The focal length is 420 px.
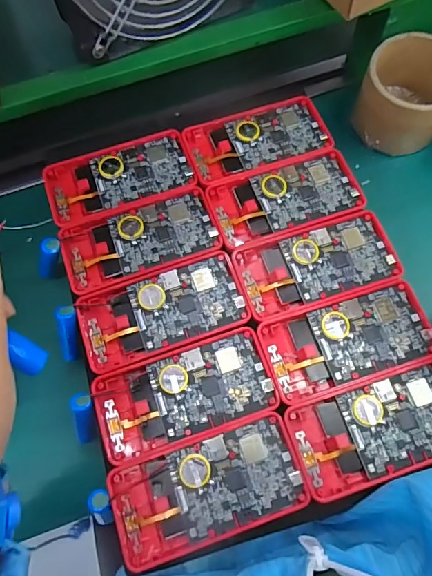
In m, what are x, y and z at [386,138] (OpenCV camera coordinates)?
(0.159, -0.139, 0.396)

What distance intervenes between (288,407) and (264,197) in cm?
16.8

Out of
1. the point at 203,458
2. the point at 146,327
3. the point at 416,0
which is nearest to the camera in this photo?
the point at 203,458

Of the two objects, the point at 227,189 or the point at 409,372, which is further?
the point at 227,189

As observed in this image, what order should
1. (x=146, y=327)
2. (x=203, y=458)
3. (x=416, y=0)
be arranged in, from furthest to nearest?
(x=416, y=0) > (x=146, y=327) > (x=203, y=458)

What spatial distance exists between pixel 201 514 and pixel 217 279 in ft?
0.534

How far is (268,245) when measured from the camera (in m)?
0.338

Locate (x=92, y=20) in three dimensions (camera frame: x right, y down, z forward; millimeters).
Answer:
(-85, -184, 292)

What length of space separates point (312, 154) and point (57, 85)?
212mm

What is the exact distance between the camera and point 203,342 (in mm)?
312

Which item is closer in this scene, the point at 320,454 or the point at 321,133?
the point at 320,454

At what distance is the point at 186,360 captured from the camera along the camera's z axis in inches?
12.06

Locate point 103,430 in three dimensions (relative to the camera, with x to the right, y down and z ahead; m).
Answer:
(-0.077, 0.097, 0.290)

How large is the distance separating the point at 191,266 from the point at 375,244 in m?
0.148

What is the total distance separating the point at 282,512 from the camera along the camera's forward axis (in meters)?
0.272

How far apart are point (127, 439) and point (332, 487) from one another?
141 millimetres

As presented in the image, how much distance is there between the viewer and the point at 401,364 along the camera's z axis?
304 mm

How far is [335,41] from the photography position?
445mm

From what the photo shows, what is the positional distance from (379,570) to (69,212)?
32.7 centimetres

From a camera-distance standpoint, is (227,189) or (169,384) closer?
(169,384)

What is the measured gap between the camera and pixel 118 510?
275 mm

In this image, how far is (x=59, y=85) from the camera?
0.322 m

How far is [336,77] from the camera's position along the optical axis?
0.465m
